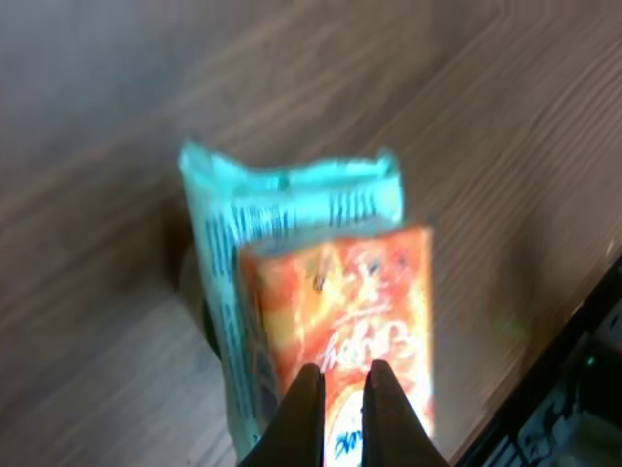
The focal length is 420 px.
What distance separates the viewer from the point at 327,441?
12.8 cm

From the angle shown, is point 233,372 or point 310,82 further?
point 310,82

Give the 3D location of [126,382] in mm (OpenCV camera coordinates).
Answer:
(-95, 77, 223)

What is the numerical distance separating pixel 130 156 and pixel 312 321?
138 millimetres

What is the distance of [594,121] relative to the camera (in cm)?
36.7

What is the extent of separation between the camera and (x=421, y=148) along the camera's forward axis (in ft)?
0.930

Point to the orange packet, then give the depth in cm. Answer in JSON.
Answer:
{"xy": [349, 292], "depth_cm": 12.0}

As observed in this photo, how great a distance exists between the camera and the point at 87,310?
21.0cm

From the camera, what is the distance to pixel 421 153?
0.284 metres

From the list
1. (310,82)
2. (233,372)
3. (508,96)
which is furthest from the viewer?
(508,96)

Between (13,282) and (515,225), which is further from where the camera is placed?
(515,225)

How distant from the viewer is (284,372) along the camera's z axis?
0.389 feet

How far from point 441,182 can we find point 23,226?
246 mm

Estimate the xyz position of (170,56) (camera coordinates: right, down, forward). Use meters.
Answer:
(-0.067, -0.085, 0.206)

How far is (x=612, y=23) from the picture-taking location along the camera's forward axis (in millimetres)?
356

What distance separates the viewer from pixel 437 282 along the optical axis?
0.311 meters

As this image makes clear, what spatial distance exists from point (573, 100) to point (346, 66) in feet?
0.752

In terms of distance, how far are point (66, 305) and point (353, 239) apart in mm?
157
